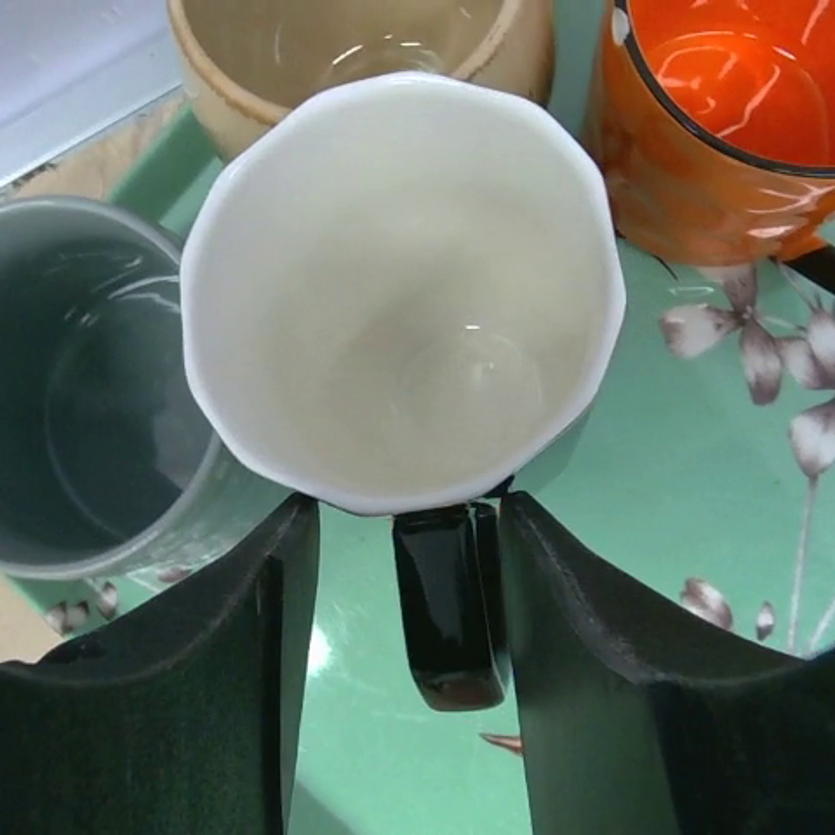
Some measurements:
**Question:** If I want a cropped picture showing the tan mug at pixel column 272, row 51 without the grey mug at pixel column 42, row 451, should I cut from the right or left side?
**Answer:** Left

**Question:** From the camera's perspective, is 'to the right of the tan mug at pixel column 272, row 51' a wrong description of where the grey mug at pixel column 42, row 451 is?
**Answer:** Yes

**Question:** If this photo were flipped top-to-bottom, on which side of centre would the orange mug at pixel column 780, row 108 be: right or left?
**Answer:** Right

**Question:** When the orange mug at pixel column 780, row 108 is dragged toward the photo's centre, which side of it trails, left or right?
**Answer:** Right

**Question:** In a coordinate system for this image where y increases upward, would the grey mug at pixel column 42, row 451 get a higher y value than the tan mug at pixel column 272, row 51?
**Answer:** No

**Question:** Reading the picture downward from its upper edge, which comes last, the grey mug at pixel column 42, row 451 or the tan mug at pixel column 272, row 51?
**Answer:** The grey mug

